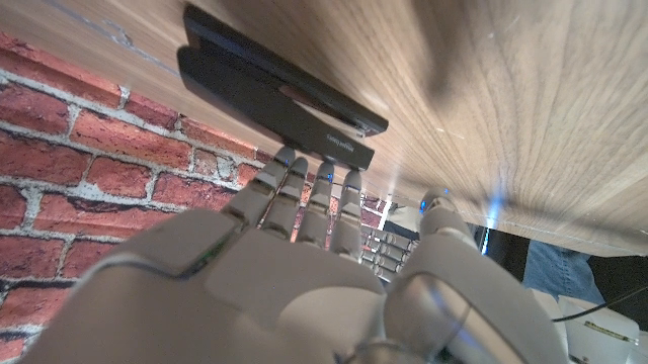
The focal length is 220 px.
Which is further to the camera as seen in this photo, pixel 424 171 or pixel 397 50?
pixel 424 171

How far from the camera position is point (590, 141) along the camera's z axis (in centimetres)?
13.6

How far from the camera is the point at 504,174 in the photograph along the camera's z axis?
0.234 meters

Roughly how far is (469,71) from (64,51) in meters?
0.483

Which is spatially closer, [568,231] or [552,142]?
[552,142]

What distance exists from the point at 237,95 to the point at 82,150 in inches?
17.80

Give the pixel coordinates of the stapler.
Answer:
(278, 93)

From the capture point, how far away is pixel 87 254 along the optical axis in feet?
1.293

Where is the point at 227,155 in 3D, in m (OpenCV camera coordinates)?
(-0.253, -0.081, 0.565)

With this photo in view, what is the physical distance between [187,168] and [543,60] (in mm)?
569

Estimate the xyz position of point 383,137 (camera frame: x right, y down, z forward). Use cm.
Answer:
(5.8, -5.2, 23.7)

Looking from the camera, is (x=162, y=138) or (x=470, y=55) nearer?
(x=470, y=55)

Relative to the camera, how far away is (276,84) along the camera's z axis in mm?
160

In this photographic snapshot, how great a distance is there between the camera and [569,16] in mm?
76

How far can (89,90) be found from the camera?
0.398 m

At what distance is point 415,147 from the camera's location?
0.238 meters

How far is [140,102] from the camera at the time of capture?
45.0cm

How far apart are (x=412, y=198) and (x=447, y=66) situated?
53.5 cm
